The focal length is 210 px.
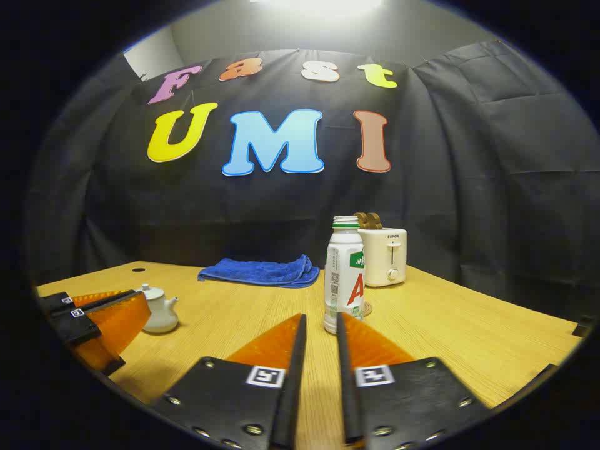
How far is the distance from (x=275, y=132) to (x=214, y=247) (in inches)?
20.15

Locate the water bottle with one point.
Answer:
[345, 274]

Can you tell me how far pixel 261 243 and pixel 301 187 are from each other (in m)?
0.25

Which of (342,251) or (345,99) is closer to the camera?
(342,251)

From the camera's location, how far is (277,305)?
0.38 meters

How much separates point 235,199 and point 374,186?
494 millimetres

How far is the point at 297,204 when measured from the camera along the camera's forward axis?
25.90 inches

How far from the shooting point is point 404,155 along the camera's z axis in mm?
696

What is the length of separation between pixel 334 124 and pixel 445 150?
48.1cm

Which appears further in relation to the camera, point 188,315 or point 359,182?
point 359,182

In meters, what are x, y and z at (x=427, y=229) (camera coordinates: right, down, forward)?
(0.499, 0.018, 0.671)

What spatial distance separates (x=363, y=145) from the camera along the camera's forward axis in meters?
0.68

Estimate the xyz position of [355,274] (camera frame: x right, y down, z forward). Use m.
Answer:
(0.077, 0.079, 0.263)

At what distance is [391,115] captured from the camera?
0.69m

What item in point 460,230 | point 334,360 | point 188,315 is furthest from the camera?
point 460,230

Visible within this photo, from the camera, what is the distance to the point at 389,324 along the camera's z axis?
0.28m

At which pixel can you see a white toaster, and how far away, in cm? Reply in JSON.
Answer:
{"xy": [386, 256], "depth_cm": 45.1}

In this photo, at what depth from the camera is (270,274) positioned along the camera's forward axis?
0.52 meters

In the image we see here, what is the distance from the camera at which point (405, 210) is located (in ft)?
2.30
